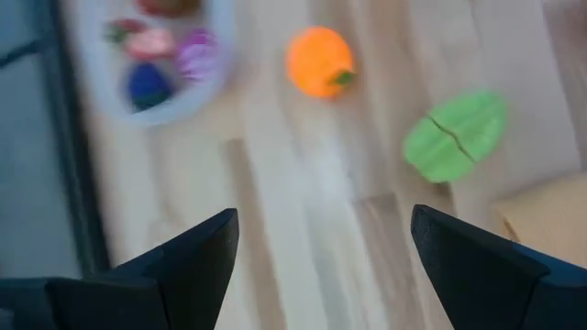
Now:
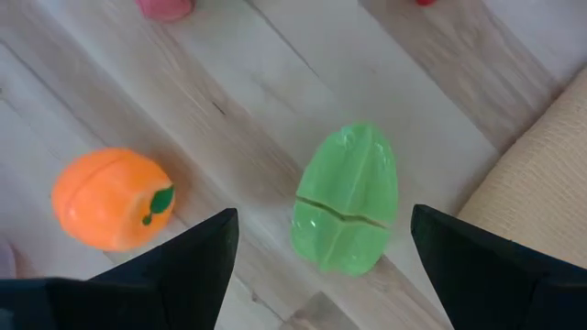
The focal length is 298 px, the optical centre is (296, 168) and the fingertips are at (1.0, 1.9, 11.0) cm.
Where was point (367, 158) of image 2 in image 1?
[482, 115]
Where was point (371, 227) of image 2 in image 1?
[461, 154]
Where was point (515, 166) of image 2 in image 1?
out of view
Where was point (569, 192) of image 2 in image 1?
out of view
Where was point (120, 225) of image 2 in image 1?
[321, 76]
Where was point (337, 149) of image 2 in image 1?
[467, 103]
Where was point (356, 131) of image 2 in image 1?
[486, 100]
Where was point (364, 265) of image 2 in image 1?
[440, 177]
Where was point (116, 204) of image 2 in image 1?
[326, 63]
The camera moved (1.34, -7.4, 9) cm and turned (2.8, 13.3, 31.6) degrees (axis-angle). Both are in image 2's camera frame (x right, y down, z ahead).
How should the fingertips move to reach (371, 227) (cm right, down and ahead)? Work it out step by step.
Same point in image 1: (461, 154)
Lens distortion: small
Without the rotation = (461, 154) rotated by (-2.8, -13.3, -31.6) degrees = (358, 109)
Parallax in y = 109 - 227 = -118 px
Pixels from centre = 109 - 168 = -59 px
Depth = (focal length * move down - pixels from centre * move ahead) / parallax = (298 * (-7.4) - (-59) * 9) / (-118) = (-2205.2 - (-531)) / (-118) = -1674.2 / (-118) = 14.2 cm
Right of the camera = (x - centre x) * depth / focal length = (371 - 296) * 14.2 / 298 = 3.6 cm
Down from the camera = (y - centre y) * depth / focal length = (227 - 168) * 14.2 / 298 = 2.8 cm
Offset = (right, down, depth) - fingertips = (3.6, 2.8, 14.2) - (1.0, 1.9, 11.0) = (2.6, 0.9, 3.2) cm
Would closing now pinch that exact spot? no
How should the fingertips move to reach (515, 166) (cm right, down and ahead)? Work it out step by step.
Same point in image 1: out of view, so can't triangulate
Estimated depth ≈ 15.6 cm
Right of the camera = (x - centre x) * depth / focal length = (515 - 296) * 15.6 / 298 = 11.5 cm
Down from the camera = (y - centre y) * depth / focal length = (166 - 168) * 15.6 / 298 = -0.1 cm
Offset = (right, down, depth) - fingertips = (11.5, -0.1, 15.6) - (1.0, 1.9, 11.0) = (10.5, -2.0, 4.6) cm
Would closing now pinch that exact spot? no
